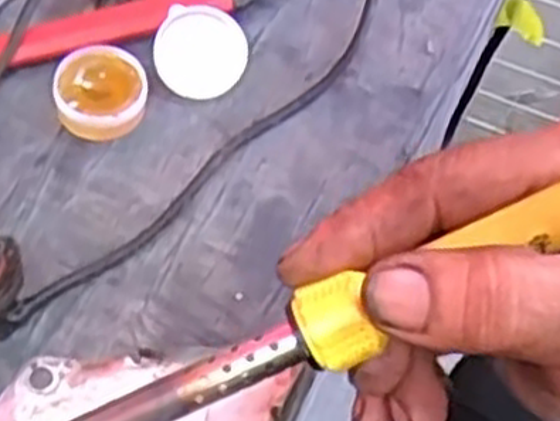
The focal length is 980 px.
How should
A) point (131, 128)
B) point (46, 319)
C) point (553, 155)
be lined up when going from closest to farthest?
1. point (553, 155)
2. point (46, 319)
3. point (131, 128)

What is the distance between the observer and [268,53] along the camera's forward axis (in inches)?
14.79

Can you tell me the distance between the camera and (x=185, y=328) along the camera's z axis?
31.5cm

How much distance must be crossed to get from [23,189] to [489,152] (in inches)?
6.32

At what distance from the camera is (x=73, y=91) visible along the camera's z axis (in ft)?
1.131

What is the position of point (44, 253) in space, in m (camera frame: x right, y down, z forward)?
(-0.079, 0.014, 0.324)

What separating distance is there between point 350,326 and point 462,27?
7.11 inches

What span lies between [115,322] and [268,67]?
0.386 ft

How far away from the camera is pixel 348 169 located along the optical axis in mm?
352

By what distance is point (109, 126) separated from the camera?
13.49 inches

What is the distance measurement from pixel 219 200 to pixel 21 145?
0.074 meters

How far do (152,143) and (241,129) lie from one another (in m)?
0.033

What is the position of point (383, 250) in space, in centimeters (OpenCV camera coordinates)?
(2.6, 1.0, 26.0)

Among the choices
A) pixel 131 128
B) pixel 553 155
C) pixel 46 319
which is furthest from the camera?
pixel 131 128

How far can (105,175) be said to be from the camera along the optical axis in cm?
34.0

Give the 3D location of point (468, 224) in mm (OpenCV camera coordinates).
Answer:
(48, 3, 260)

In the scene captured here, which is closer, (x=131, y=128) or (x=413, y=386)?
(x=413, y=386)

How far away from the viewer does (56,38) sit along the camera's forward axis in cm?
35.2

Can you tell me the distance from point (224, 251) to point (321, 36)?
0.103 meters

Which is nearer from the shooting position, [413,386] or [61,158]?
[413,386]

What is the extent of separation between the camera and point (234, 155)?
1.137 ft

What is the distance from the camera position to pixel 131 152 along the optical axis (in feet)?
1.140
